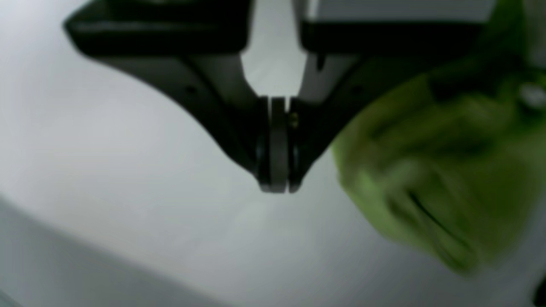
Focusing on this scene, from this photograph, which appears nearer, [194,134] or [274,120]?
[274,120]

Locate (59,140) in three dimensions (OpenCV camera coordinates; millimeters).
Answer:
(-169, -11, 184)

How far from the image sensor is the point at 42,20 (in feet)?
0.507

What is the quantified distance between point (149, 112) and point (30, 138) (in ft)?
0.310

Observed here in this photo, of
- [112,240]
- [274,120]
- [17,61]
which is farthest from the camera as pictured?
[112,240]

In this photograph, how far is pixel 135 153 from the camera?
196mm

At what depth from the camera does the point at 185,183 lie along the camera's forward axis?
21.2cm

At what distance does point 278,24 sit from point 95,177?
7.76 inches

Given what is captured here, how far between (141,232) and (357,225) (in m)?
0.225

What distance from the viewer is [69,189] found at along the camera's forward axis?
199 mm

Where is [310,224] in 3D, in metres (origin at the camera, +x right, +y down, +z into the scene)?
(0.042, 0.077, 0.251)

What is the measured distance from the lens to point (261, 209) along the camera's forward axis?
9.21 inches

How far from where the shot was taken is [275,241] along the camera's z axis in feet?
0.828

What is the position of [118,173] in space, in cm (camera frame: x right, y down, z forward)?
(-13.2, 1.7, 20.0)

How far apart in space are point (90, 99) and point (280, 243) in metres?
0.218

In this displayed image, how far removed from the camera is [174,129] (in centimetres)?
19.3

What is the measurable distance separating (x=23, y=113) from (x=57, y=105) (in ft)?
0.092

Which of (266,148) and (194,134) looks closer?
(266,148)

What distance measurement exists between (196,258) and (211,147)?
12.6cm

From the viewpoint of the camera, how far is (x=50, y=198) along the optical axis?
0.653 feet

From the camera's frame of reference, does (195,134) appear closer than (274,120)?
No

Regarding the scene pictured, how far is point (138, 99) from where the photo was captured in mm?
181

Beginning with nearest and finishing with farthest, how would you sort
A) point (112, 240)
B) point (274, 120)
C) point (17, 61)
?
point (274, 120)
point (17, 61)
point (112, 240)
